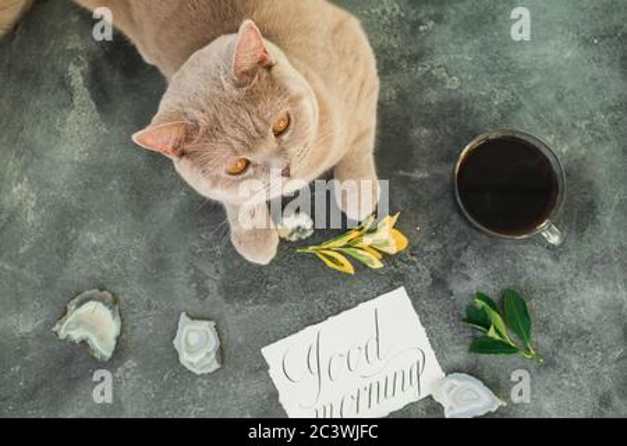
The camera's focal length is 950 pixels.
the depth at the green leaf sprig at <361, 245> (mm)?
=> 865mm
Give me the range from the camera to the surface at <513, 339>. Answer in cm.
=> 86.2cm
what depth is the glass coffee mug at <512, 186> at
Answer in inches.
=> 32.5in
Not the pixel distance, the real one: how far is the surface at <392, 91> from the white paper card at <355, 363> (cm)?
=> 25.3cm
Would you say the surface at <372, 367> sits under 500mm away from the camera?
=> No
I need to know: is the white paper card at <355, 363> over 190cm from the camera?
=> No
